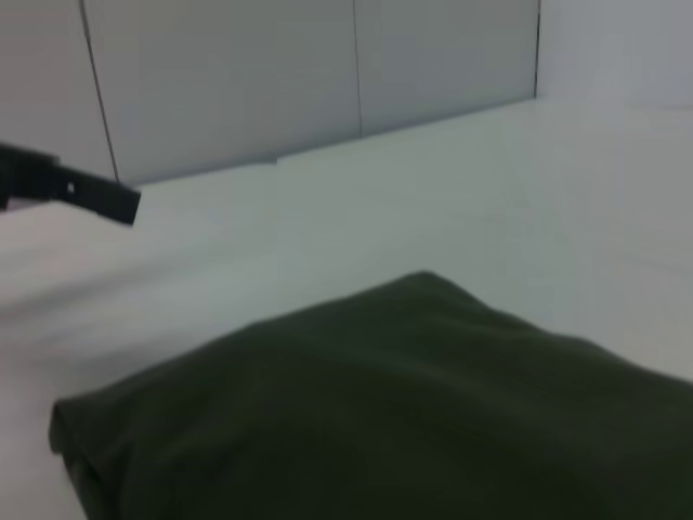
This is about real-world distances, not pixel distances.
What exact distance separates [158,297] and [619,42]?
0.93 meters

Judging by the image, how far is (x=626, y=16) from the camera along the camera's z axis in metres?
1.08

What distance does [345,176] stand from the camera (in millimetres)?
833

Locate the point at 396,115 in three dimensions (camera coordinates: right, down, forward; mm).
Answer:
(73, -244, 1095)

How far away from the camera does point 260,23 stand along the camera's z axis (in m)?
0.90

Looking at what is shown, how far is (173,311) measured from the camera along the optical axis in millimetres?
485

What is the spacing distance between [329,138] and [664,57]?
55.1cm

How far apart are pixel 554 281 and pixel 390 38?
671 millimetres

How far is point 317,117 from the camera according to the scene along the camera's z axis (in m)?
1.00

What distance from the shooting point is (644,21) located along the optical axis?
1.06 m

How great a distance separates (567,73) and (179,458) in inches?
44.30

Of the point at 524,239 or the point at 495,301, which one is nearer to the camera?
the point at 495,301

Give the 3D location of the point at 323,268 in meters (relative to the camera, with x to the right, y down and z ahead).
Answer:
(-0.025, 0.005, 0.542)

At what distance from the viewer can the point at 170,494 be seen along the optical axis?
0.26 m

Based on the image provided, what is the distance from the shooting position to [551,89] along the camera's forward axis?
4.071ft

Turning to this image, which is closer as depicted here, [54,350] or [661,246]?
[54,350]

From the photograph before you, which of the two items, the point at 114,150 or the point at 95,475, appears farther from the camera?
the point at 114,150

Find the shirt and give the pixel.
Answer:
(413,413)
